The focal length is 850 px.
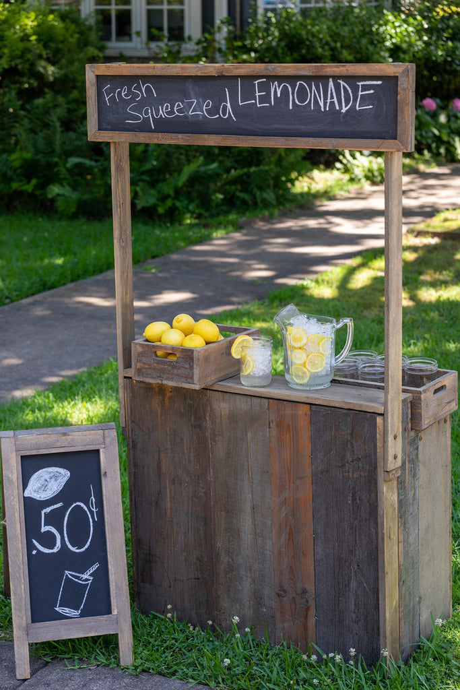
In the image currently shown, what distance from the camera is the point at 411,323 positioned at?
20.1 feet

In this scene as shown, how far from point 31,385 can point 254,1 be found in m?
10.2

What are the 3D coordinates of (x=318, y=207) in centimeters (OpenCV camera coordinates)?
(115, -179, 1103)

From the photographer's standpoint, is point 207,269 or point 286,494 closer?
point 286,494

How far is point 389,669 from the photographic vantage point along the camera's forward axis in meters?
2.65

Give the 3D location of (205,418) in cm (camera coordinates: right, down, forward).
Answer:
(-9, 25, 291)

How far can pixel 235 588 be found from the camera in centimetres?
297

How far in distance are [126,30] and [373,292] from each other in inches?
349

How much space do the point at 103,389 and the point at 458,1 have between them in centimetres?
1236

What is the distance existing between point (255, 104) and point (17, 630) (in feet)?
6.11

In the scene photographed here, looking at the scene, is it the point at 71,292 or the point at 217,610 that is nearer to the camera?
the point at 217,610

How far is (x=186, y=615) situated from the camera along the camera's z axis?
3107 mm

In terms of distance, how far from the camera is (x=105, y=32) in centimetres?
1405

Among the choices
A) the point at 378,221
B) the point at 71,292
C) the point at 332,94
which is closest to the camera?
the point at 332,94

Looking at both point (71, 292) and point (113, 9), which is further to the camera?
point (113, 9)

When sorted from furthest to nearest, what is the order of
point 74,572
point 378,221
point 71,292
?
1. point 378,221
2. point 71,292
3. point 74,572

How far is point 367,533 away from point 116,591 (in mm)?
895

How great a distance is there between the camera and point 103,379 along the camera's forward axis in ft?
17.5

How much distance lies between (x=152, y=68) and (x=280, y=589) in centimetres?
179

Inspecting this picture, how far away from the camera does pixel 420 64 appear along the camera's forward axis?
14320 millimetres

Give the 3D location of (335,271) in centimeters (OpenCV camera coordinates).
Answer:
(96, -66, 768)

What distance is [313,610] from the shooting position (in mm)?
2801

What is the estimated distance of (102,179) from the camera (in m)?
9.95
